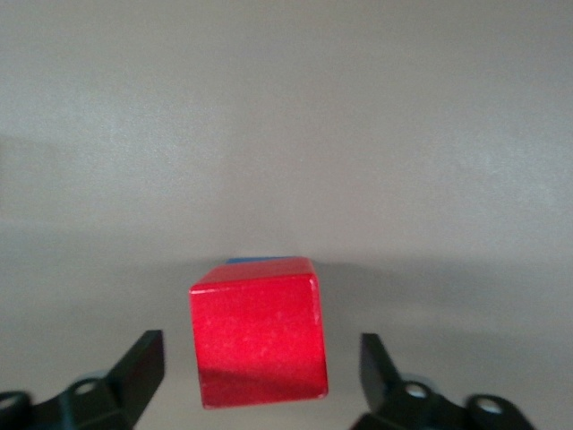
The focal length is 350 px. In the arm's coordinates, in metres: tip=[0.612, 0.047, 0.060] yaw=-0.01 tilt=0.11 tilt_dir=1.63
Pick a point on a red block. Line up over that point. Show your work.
Red block: at (258, 331)
Spot straight below the gripper: (266, 342)
Offset right in the picture: about -0.001 m
Offset up in the picture: about 0.015 m
Picture right, in the arm's axes = (cos(yaw), sin(yaw)) = (cos(-0.01), sin(-0.01)) = (1.000, -0.010)
Picture up, in the arm's axes = (-sin(yaw), cos(yaw)) = (0.010, 1.000)
Move = offset right * picture right + offset up * picture up = -0.001 * (1.000, -0.010) + 0.015 * (0.010, 1.000) = (-0.001, 0.015) m
Target = tip + move = (0.612, 0.047) + (-0.001, 0.015) = (0.611, 0.062) m
Length of the move = sqrt((-0.001)^2 + 0.015^2) = 0.015 m
Lined up to begin with (within 0.02 m)? 0.015 < 0.02, so yes
